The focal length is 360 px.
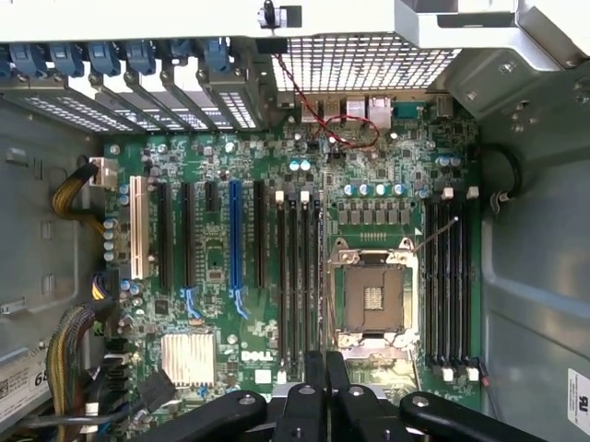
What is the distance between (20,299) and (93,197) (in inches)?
4.11

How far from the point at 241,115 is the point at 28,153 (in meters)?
0.145

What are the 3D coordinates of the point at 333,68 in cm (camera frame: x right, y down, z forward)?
(2.5, -10.1, 23.2)

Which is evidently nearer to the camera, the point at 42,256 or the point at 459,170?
the point at 42,256

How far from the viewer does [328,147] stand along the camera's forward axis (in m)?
0.309

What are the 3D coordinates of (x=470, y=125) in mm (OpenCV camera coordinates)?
(150, -85, 306)

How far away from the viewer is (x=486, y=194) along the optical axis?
29.8cm

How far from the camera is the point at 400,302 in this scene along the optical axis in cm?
30.8

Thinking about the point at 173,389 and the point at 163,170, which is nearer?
the point at 173,389

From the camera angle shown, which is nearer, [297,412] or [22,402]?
[297,412]

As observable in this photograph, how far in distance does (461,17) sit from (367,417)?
0.594 ft

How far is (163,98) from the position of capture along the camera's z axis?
22.8 centimetres

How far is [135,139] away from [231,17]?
0.191 meters

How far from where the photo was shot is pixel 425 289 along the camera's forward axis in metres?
0.308

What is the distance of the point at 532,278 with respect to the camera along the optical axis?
0.790 feet

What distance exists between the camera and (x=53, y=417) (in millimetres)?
237

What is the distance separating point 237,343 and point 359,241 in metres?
0.137

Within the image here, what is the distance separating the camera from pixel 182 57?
0.200 m

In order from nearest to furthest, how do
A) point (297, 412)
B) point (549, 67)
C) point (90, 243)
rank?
point (297, 412) < point (549, 67) < point (90, 243)

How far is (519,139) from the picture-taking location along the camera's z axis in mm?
248

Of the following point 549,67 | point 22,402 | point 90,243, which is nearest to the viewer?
point 549,67

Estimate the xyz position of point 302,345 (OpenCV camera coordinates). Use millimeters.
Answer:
(7, 103, 310)

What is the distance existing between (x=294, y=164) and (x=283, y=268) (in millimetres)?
88
